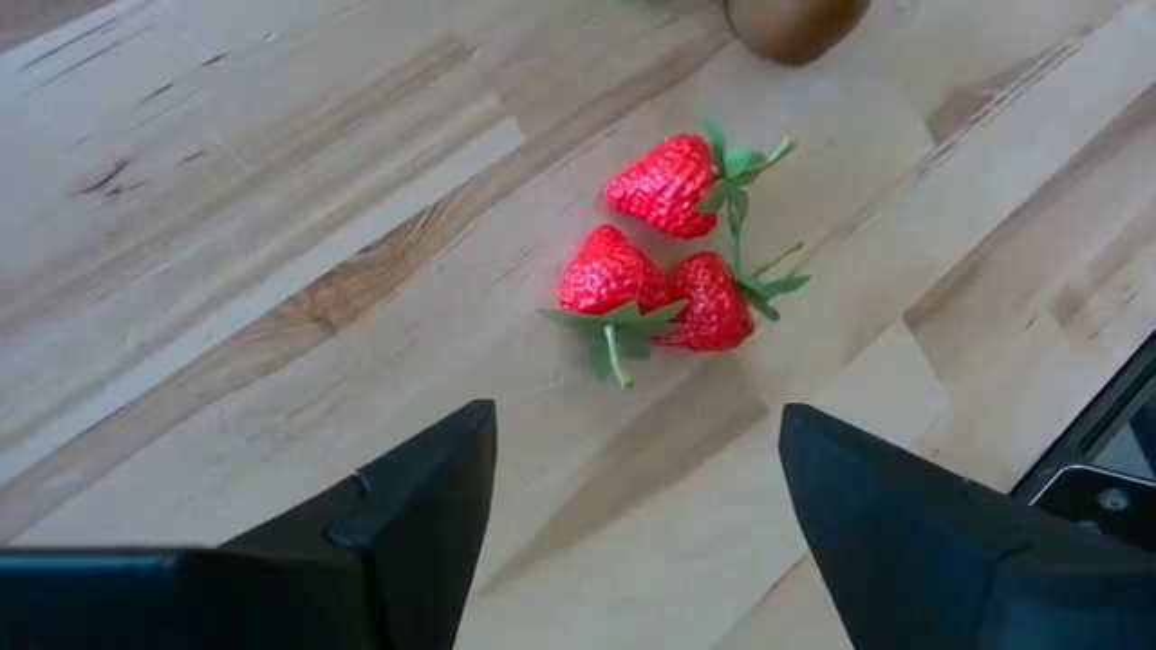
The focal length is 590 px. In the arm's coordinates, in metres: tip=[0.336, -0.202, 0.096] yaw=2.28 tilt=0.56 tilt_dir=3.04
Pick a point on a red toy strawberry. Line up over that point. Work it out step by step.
Red toy strawberry: pixel (689, 179)
Going straight down, the gripper lands at: (509, 398)
Gap right in the image ~ 0.043 m
Gap up in the image ~ 0.064 m
Image right, in the arm's axes = (cos(yaw), sin(yaw)) = (cos(2.28), sin(2.28)) = (-0.651, 0.759)
Image up, in the arm's axes = (-sin(yaw), cos(yaw)) = (-0.759, -0.651)
Move = gap right * image right + gap up * image up = 0.043 * (-0.651, 0.759) + 0.064 * (-0.759, -0.651) = (-0.077, -0.009) m
Target = tip + move = (0.336, -0.202) + (-0.077, -0.009) = (0.259, -0.211) m
Distance to move = sqrt((-0.077)**2 + (-0.009)**2) = 0.078 m
Lined up before moving (within 0.02 m)? 0.078 >= 0.02, so no
